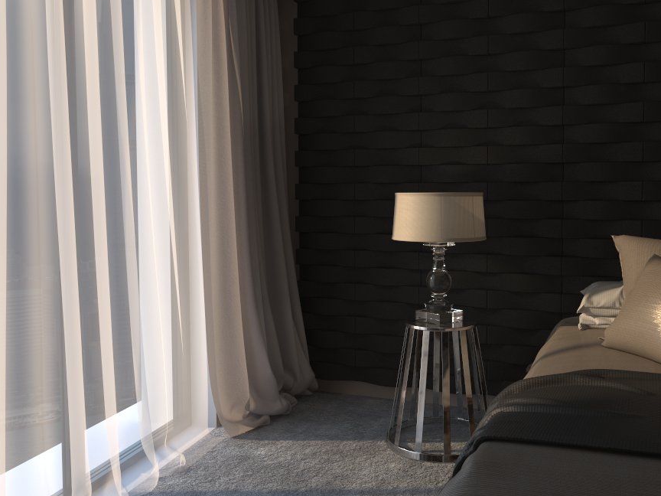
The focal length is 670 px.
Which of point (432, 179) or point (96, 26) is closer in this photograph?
point (96, 26)

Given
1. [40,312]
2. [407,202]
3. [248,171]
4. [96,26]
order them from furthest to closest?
[248,171], [407,202], [96,26], [40,312]

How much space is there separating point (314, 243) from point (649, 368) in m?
2.25

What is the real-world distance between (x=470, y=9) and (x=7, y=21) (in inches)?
92.6

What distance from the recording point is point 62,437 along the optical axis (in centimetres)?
242

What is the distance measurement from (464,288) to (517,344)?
422 mm

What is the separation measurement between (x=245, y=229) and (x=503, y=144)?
57.1 inches

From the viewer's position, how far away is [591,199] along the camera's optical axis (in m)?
3.41

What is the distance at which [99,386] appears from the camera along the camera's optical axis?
2.57 m

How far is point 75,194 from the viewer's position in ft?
8.14

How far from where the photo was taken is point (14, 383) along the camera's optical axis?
2.25 meters

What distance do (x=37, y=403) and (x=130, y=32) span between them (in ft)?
4.72

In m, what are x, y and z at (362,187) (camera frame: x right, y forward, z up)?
(0.19, 3.95, 0.36)

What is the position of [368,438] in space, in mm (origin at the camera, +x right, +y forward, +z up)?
(193, 3429, -959)

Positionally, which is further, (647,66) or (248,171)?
(248,171)

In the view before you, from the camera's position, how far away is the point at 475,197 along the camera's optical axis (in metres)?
3.11

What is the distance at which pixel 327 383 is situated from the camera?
4.24 meters

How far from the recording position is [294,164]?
4235mm

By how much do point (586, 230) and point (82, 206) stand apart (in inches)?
95.0

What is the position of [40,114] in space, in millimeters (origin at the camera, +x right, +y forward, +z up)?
(-940, 2281, 437)

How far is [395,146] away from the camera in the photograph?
384cm

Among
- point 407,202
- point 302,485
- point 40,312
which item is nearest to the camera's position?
point 40,312

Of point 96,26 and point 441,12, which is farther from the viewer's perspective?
point 441,12
